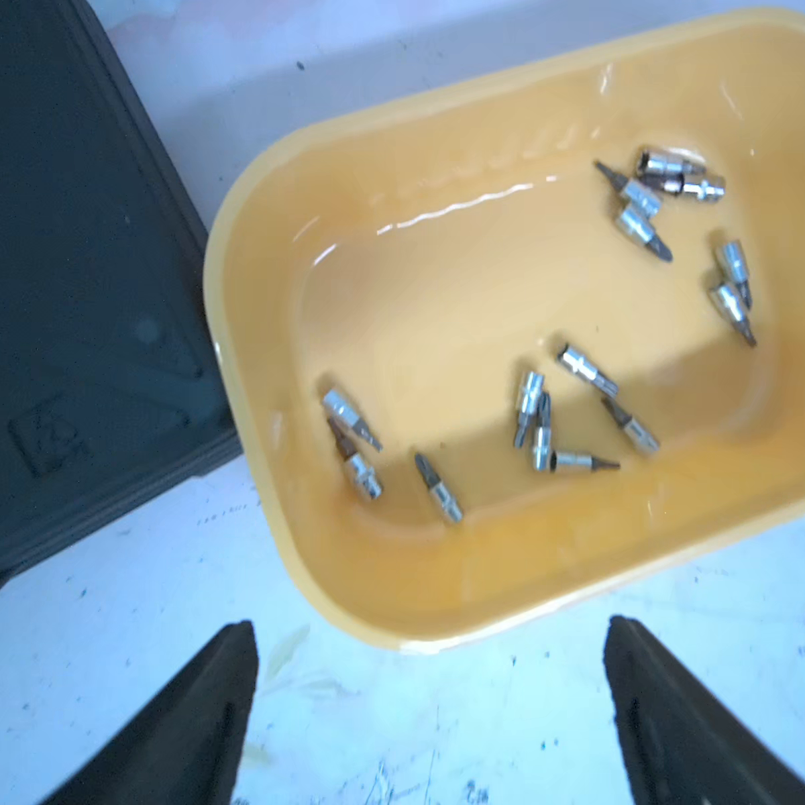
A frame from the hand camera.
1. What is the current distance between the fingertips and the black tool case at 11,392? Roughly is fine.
approximately 0.14 m
